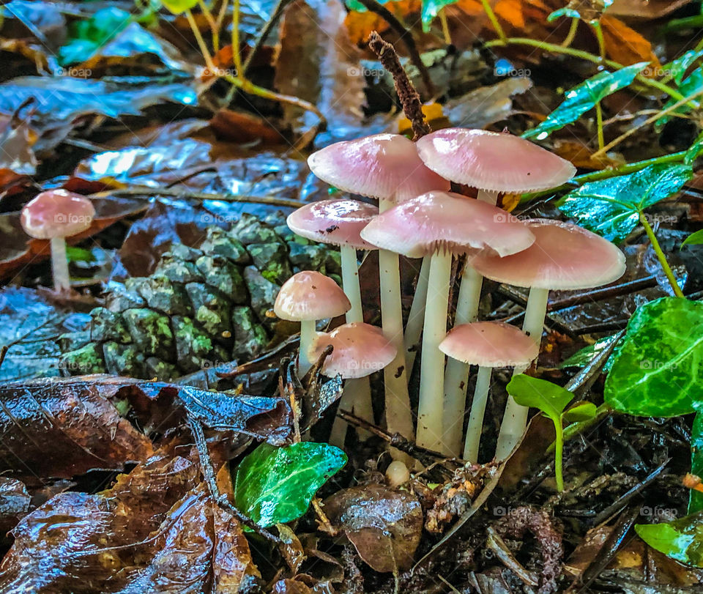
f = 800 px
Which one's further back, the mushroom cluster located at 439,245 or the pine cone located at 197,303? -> the pine cone
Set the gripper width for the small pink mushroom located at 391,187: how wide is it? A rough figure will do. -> approximately 30 millimeters
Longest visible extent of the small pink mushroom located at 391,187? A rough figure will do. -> approximately 69 millimeters
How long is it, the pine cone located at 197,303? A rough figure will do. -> approximately 82 millimeters
